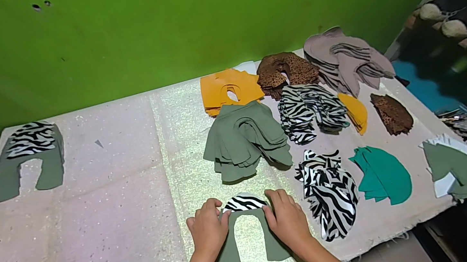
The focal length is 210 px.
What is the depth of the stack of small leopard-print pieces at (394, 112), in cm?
61.0
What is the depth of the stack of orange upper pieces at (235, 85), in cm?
66.0
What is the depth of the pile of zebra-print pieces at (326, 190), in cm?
48.3
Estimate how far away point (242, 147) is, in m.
0.522
